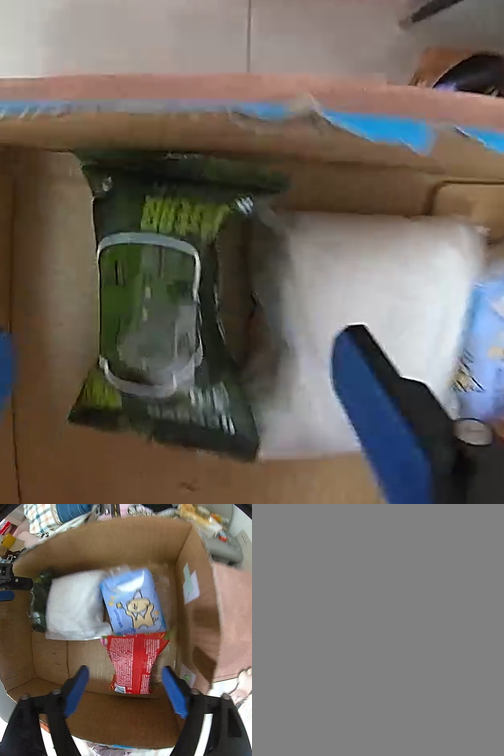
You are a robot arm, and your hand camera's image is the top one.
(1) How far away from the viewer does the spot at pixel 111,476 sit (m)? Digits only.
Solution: 0.228
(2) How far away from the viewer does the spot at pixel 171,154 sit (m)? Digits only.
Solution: 0.170
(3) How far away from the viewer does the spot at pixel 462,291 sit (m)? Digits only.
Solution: 0.200
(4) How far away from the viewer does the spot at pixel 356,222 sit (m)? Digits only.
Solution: 0.195
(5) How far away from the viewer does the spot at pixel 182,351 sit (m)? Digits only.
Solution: 0.170
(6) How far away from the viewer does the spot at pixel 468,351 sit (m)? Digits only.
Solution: 0.220
